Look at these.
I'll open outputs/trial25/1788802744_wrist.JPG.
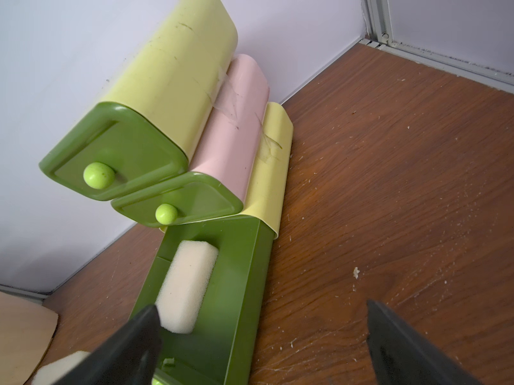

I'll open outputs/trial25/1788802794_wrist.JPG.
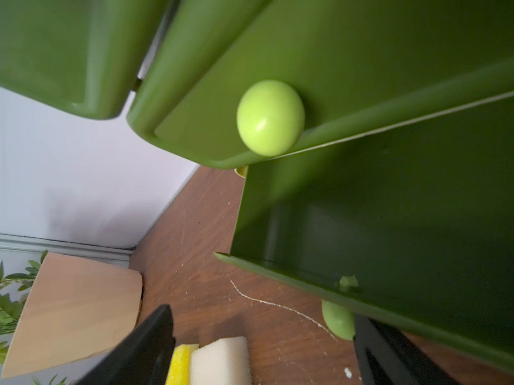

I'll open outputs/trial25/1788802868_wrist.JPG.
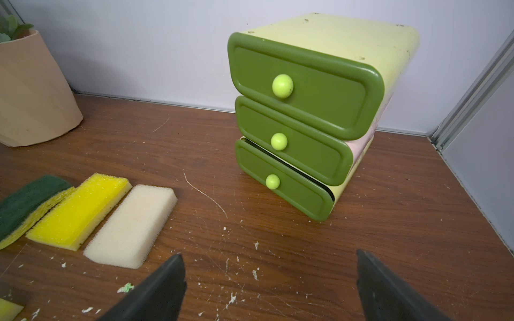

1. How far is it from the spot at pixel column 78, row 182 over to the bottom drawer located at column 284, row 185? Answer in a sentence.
The distance separating the spot at pixel column 78, row 182 and the bottom drawer located at column 284, row 185 is roughly 16.6 in.
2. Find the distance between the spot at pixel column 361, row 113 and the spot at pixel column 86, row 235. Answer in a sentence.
The 3D distance between the spot at pixel column 361, row 113 and the spot at pixel column 86, row 235 comes to 16.3 in.
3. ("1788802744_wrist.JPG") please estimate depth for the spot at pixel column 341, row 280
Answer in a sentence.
Seen from the camera, the spot at pixel column 341, row 280 lies at a depth of 9.1 in.
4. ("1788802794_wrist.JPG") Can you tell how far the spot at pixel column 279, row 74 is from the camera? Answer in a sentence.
The spot at pixel column 279, row 74 sits 2.8 in from the camera.
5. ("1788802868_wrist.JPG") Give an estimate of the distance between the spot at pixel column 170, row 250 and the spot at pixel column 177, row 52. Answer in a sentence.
The direct distance between the spot at pixel column 170, row 250 and the spot at pixel column 177, row 52 works out to 17.7 in.
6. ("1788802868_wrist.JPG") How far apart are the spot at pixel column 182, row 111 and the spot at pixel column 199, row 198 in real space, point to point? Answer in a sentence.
The 3D distance between the spot at pixel column 182, row 111 and the spot at pixel column 199, row 198 comes to 14.5 in.
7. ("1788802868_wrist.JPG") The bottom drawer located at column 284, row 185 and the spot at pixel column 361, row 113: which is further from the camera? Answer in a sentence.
Of the bottom drawer located at column 284, row 185 and the spot at pixel column 361, row 113, the one farther from the camera is the bottom drawer located at column 284, row 185.
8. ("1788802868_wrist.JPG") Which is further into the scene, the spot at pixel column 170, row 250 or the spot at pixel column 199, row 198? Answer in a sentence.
Given the spot at pixel column 170, row 250 and the spot at pixel column 199, row 198, the farther one from the lens is the spot at pixel column 199, row 198.
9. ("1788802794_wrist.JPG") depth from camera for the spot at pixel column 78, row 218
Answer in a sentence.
The depth of the spot at pixel column 78, row 218 is 21.6 in.
